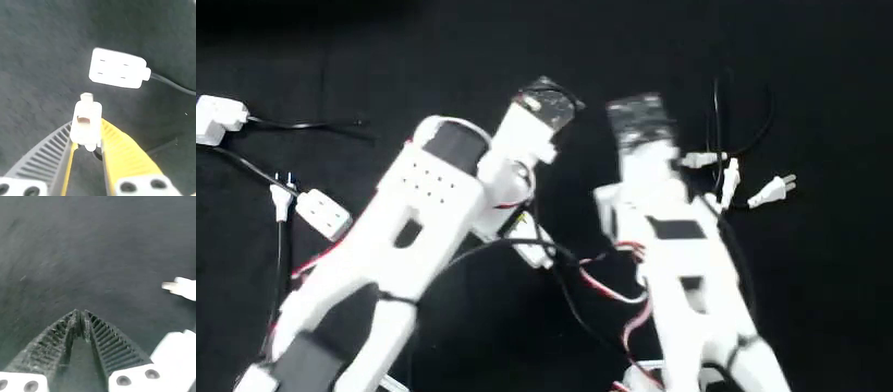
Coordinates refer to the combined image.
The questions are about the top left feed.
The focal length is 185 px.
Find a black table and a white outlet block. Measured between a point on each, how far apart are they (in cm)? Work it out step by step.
Black table: at (23, 61), depth ≈ 18.9 cm
White outlet block: at (117, 74), depth ≈ 17.2 cm
Difference across the image ≈ 9.5 cm
Depth difference = 18.9 - 17.2 = 1.7 cm
Distance = sqrt(difference across the image^2 + depth difference^2) = sqrt(9.5^2 + 1.7^2) = 9.7 cm
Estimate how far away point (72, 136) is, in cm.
10.8
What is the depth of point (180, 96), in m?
0.196
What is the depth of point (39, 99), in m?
0.202
